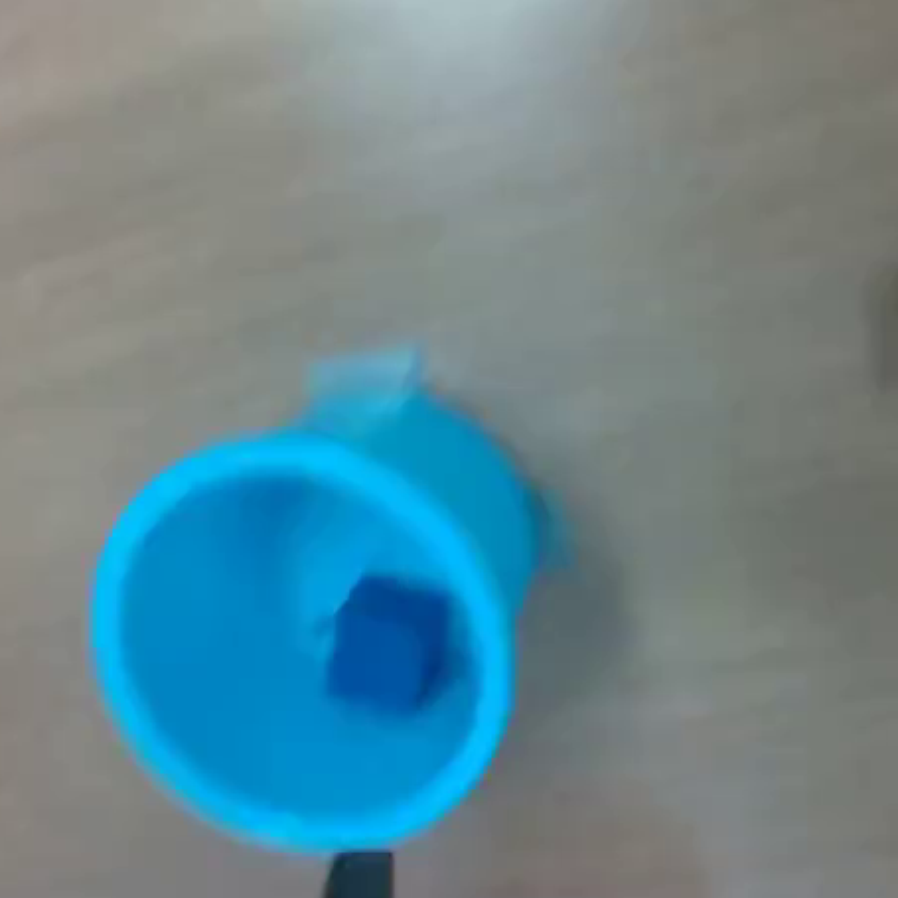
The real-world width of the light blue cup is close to 9.9 cm.
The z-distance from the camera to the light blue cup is 32.6 cm.
